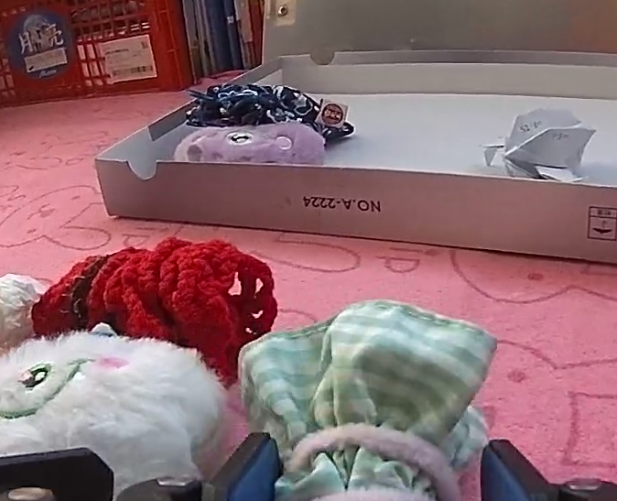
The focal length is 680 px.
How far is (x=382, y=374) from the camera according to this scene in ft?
0.443

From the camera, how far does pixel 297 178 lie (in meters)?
0.307

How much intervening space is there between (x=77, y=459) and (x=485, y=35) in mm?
456

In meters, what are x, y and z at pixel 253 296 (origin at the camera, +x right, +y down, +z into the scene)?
(-0.019, 0.015, 0.227)

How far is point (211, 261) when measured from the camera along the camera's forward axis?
0.222 metres

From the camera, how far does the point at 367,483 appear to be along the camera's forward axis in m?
0.123

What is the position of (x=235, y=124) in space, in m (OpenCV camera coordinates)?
(-0.041, -0.070, 0.373)

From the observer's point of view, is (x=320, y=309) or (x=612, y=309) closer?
(x=612, y=309)

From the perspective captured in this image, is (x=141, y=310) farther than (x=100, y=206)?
No

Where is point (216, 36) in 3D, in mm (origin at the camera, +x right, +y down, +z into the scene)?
(-90, -202, 622)

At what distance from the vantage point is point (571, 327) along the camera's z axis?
232 millimetres

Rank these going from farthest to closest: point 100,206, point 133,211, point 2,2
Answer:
point 2,2 → point 100,206 → point 133,211

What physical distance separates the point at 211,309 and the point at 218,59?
46.9 centimetres

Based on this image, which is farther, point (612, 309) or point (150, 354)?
point (612, 309)

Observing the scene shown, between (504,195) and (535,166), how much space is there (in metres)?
0.057

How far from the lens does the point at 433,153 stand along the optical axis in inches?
15.14

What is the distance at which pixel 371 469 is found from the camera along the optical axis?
12.5 cm

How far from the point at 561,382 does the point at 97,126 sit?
0.468 metres

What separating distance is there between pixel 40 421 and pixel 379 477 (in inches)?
3.59

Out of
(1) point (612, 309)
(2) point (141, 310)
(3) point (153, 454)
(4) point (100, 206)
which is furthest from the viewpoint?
(4) point (100, 206)

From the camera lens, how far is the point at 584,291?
250mm

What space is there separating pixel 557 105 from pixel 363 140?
0.449 ft

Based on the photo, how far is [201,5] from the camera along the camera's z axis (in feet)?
1.991
